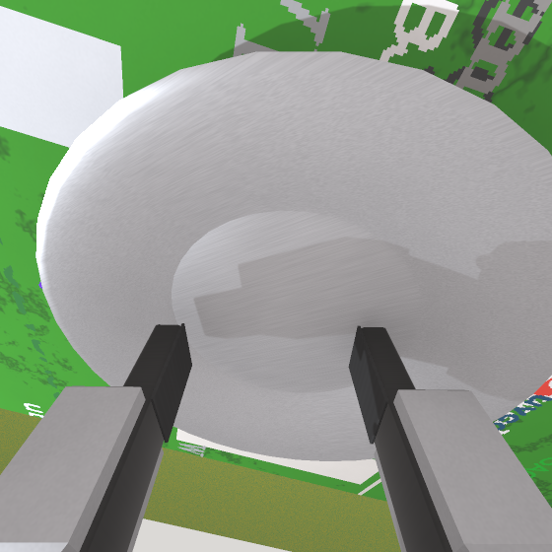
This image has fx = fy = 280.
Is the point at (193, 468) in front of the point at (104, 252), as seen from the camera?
No.

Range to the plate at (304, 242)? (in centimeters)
9.1

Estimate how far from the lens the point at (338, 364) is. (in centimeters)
12.5

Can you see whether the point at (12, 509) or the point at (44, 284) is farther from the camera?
point at (44, 284)

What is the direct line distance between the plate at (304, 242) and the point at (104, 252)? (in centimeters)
6.3

